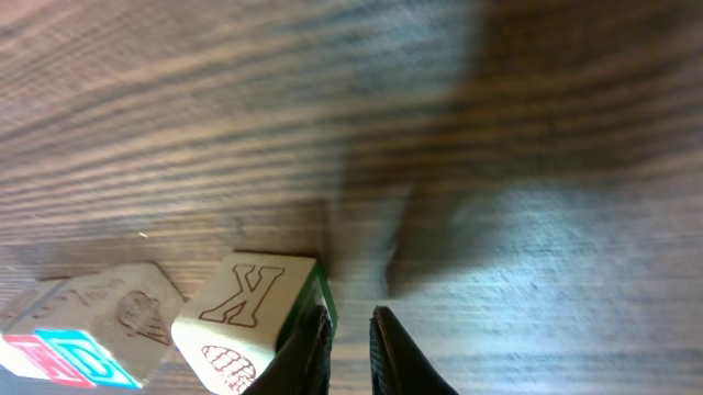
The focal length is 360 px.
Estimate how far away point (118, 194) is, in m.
0.11
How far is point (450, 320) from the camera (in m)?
0.10
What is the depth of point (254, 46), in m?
0.07
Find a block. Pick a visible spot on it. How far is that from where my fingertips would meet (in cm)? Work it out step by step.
Where the fingertips would meet: pixel (347, 326), depth ≈ 9.5 cm
Block: pixel (233, 327), depth ≈ 8.5 cm
Forward = object depth - fingertip depth = 8.5 - 9.5 = -1.0 cm
Right of the fingertips ≈ -2.7 cm
Down from the fingertips ≈ -0.3 cm
Straight-line distance = sqrt(forward^2 + right^2 + down^2) = sqrt((-1.0)^2 + (-2.7)^2 + (-0.3)^2) = 2.9 cm
